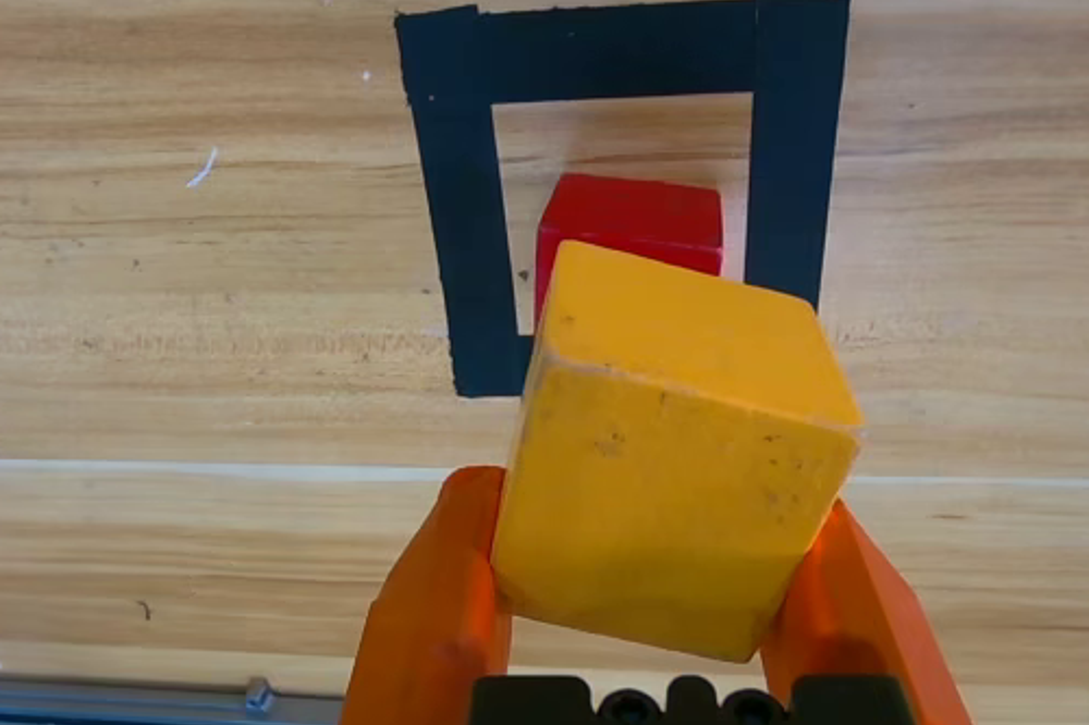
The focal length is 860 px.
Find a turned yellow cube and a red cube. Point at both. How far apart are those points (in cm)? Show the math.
Turned yellow cube: at (684, 451), depth ≈ 10.8 cm
Red cube: at (650, 218), depth ≈ 18.9 cm
Gap across the image ≈ 5.1 cm
Depth gap = 18.9 - 10.8 = 8.1 cm
Straight-line distance = √(gap across the image² + depth gap²) = √(5.1² + 8.1²) = 9.6 cm
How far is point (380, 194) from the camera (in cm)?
22.1
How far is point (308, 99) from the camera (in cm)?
20.9
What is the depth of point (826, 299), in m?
0.225
